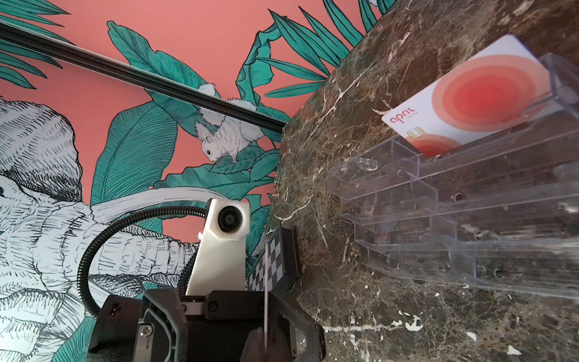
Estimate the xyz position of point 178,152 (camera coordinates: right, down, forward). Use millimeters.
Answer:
(-358, -83, 780)

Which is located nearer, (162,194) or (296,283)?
(296,283)

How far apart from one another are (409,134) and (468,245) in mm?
118

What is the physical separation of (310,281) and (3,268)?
2.462ft

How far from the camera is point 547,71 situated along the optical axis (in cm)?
14.3

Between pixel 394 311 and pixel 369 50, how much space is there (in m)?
0.407

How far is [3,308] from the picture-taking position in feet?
1.725

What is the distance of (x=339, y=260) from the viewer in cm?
41.4

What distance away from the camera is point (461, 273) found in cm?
24.3

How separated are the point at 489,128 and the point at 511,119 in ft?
0.041

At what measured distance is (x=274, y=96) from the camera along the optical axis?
791mm

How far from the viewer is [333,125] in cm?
55.2

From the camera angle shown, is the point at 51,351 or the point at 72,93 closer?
the point at 51,351

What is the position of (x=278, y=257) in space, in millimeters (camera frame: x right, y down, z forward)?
(-27, 160, 551)

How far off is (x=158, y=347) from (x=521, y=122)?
248 mm

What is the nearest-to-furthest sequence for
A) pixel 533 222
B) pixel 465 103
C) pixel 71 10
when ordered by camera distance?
pixel 465 103 < pixel 533 222 < pixel 71 10

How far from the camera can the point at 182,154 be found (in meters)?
0.783

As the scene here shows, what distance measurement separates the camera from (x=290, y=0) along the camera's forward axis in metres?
0.518

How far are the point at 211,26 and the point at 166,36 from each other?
5.52 inches

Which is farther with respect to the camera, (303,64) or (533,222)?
(303,64)

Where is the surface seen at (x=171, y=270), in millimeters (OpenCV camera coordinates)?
(-351, 250, 699)

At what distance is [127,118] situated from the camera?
0.741m

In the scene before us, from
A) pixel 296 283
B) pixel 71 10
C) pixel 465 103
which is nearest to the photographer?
pixel 465 103
